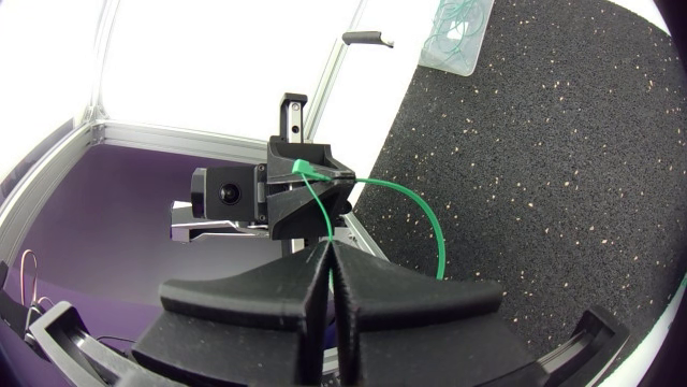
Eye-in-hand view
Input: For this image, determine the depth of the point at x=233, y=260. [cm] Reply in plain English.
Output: The depth of the point at x=233, y=260 is 145.6 cm.
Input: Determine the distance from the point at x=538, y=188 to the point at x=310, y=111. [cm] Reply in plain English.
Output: Going straight from the point at x=538, y=188 to the point at x=310, y=111 covers 69.7 cm.
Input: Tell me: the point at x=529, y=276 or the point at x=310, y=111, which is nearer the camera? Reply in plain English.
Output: Of the point at x=529, y=276 and the point at x=310, y=111, the one in front from the camera's view is the point at x=529, y=276.
